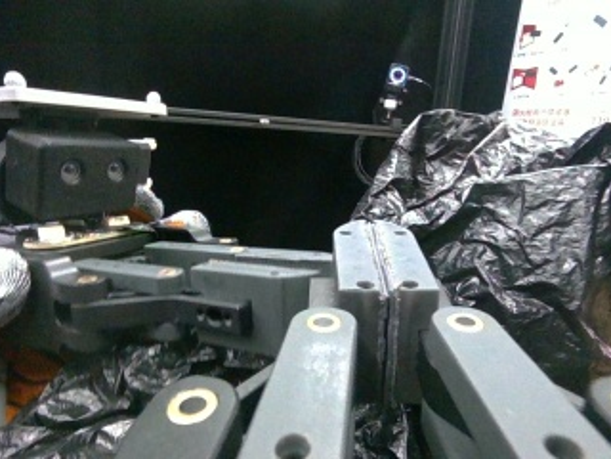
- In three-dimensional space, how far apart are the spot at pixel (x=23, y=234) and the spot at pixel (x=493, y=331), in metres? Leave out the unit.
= 0.167
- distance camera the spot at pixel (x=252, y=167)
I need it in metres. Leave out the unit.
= 1.348
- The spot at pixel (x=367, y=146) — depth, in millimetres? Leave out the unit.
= 1536
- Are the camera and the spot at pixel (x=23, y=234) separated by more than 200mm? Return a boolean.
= False
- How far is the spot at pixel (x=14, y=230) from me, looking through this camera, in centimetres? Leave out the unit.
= 16.3
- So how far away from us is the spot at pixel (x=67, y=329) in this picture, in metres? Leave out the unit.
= 0.127
